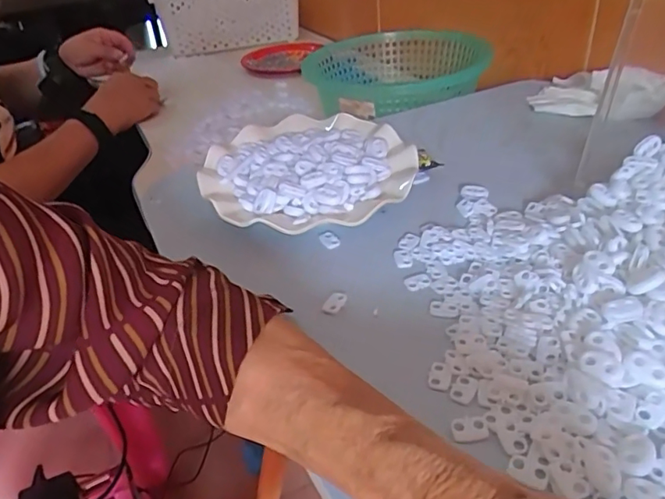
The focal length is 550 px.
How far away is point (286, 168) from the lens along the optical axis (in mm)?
464

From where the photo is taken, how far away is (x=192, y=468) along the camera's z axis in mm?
1116

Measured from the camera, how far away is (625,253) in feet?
1.140

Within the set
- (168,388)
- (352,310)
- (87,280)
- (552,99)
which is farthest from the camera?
(552,99)

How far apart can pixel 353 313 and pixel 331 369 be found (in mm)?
111

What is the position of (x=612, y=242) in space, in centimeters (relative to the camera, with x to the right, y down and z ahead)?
(18.2, -0.4, 35.4)

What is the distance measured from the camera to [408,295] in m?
0.369

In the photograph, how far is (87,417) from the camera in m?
1.148

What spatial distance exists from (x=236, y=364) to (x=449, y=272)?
0.181m

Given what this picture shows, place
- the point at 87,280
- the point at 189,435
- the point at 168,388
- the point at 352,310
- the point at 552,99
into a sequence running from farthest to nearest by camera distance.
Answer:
the point at 189,435 → the point at 552,99 → the point at 352,310 → the point at 168,388 → the point at 87,280

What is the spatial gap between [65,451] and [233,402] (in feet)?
3.447

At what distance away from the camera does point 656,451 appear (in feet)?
0.829

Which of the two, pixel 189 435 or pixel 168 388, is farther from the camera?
pixel 189 435

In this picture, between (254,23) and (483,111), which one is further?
(254,23)

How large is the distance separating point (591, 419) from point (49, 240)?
0.269m

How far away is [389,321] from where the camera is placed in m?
0.352

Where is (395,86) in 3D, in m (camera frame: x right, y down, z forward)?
(0.073, -0.188, 0.631)

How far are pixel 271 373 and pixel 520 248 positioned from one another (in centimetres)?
21.4

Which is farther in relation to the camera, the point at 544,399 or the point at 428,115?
the point at 428,115

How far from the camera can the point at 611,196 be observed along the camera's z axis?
385 millimetres

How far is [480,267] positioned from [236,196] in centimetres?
20.4

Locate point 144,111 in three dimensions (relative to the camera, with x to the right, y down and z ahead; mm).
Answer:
(-302, -220, 872)

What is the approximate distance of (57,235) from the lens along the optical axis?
9.55 inches
